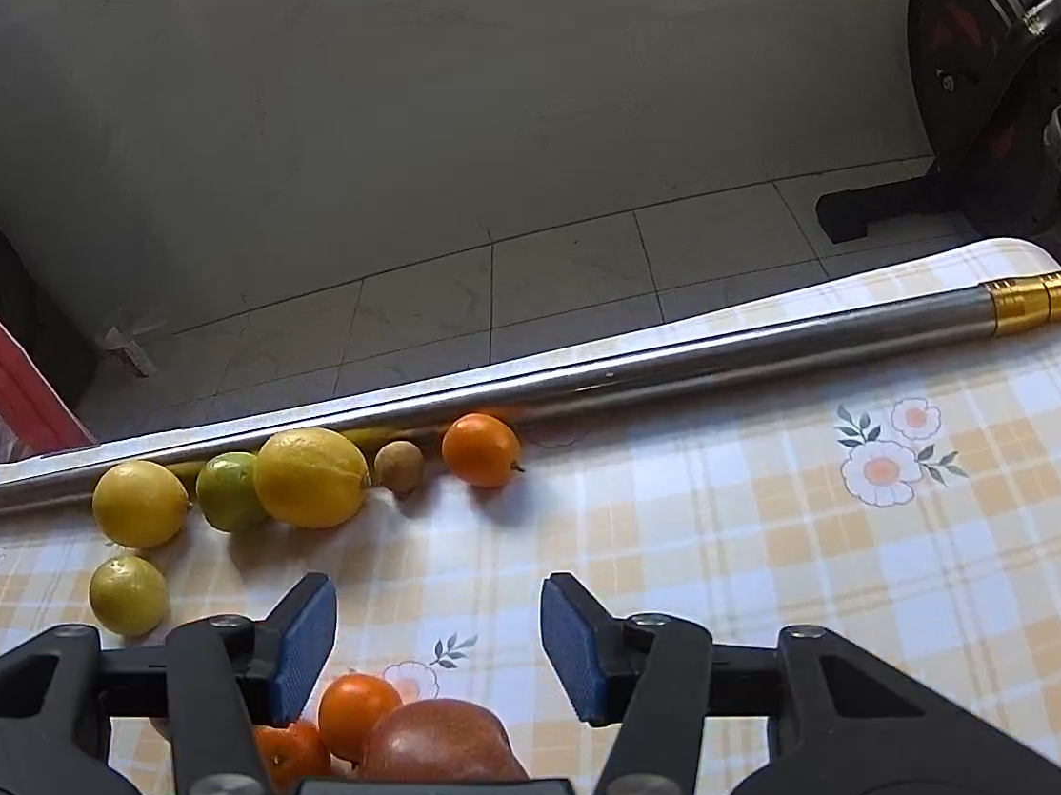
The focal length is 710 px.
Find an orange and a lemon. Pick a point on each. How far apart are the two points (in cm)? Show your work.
Orange: at (483, 452), depth ≈ 35.4 cm
Lemon: at (313, 474), depth ≈ 36.1 cm
Difference in the image plane ≈ 8.7 cm
Depth difference = 36.1 - 35.4 = 0.7 cm
Straight-line distance = sqrt(difference in the image plane^2 + depth difference^2) = sqrt(8.7^2 + 0.7^2) = 8.7 cm
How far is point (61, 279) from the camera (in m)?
1.609
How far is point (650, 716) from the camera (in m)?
0.072
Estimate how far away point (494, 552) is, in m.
0.340
